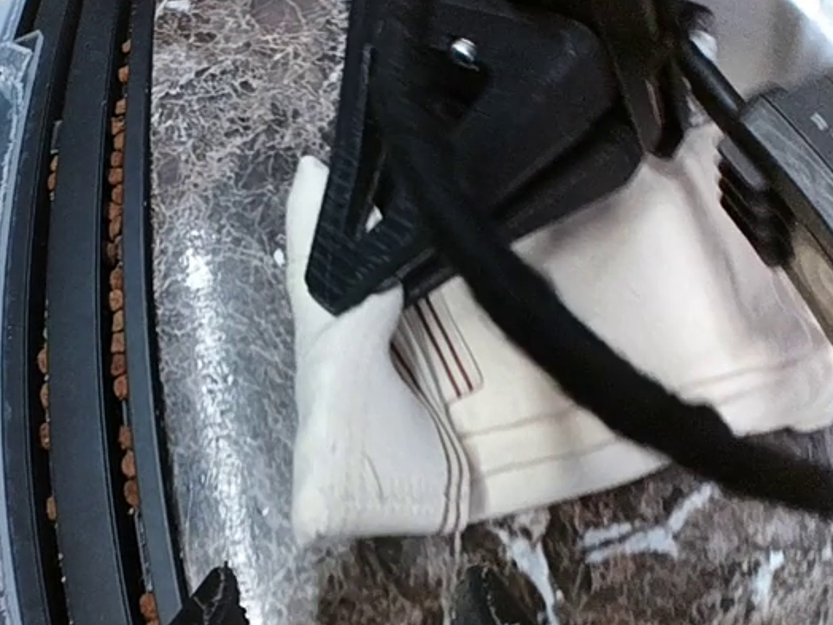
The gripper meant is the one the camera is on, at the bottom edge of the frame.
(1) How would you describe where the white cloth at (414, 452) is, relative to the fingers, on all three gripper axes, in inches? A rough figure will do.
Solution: 1 to the right, then 1 up, then 1 forward
